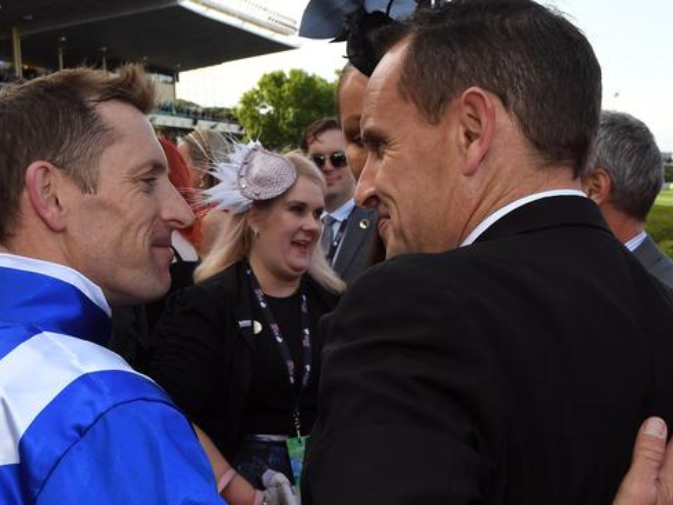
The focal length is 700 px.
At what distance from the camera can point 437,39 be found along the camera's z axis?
131 centimetres

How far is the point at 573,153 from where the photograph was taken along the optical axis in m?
1.30

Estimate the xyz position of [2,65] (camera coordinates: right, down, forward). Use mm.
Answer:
(-22232, -12424, 45974)

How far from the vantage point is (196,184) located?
512 cm

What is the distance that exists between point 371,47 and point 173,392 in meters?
1.59

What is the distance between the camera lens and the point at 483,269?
1109 millimetres

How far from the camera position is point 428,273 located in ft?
3.55

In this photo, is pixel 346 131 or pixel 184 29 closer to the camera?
pixel 346 131

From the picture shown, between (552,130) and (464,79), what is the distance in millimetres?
184

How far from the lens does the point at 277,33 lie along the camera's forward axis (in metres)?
61.5

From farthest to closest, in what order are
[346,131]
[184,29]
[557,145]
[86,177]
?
[184,29]
[346,131]
[86,177]
[557,145]

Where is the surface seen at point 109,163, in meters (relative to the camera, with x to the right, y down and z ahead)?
(-0.56, -0.22, 1.70)

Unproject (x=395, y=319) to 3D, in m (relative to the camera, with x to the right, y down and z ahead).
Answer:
(0.09, 0.10, 1.05)

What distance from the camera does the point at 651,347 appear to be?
1.17 meters

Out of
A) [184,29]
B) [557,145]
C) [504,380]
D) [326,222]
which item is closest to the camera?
[504,380]

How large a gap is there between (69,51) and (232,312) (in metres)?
57.2

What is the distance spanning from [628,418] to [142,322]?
2.68m

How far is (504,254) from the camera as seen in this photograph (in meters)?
1.15

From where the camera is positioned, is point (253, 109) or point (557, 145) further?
point (253, 109)

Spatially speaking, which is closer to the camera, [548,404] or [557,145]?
[548,404]

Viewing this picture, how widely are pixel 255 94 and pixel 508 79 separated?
62.2 m

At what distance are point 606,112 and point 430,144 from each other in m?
2.42

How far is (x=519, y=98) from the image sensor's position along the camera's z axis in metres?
1.26
